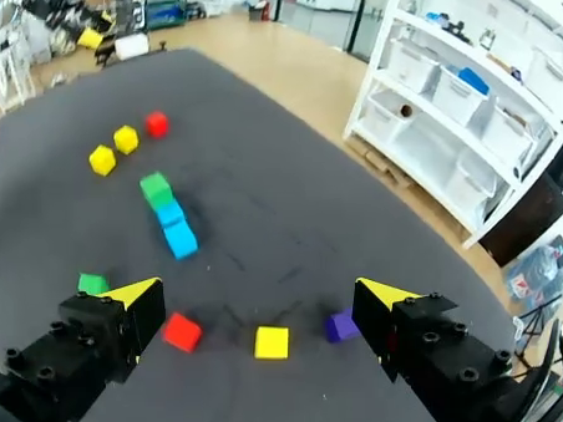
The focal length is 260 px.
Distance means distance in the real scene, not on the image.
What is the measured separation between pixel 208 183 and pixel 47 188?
293mm

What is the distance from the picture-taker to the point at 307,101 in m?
1.947

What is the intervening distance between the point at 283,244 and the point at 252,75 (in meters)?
2.125

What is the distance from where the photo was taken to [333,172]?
44.8 centimetres

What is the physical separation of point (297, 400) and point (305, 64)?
9.093 ft

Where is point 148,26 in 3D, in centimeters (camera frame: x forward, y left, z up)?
(238.0, 164.4, 228.3)

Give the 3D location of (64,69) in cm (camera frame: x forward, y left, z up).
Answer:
(179.7, 235.0, 149.2)

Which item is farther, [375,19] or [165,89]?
[375,19]

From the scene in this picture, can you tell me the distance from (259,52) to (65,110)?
8.005 feet

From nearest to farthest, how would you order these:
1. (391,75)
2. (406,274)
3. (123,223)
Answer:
(123,223), (406,274), (391,75)

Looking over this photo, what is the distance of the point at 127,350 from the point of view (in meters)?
0.069

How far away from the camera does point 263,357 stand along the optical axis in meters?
0.258

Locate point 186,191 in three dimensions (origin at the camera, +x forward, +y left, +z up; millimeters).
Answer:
(371, 140, 28)

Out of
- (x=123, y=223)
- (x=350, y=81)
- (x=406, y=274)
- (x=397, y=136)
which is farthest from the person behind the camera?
(x=350, y=81)

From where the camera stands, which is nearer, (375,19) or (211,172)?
(211,172)

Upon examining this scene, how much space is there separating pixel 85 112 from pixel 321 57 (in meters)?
2.788

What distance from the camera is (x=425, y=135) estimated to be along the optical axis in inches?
64.78

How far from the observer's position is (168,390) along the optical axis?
0.213 m

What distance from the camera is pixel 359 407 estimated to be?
233mm

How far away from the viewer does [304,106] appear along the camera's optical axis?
6.219 ft

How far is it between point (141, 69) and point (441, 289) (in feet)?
2.774

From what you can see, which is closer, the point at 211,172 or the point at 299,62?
the point at 211,172

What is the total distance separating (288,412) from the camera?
222 mm
